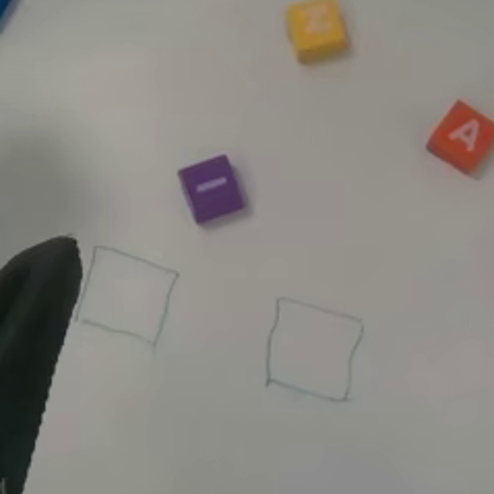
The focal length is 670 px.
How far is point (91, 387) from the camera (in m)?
0.38
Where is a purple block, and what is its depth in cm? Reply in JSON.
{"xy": [211, 187], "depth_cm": 37.8}
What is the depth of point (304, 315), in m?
0.38
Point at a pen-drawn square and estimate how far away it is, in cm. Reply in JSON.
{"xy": [313, 331], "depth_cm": 38.0}
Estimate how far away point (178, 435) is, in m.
0.37
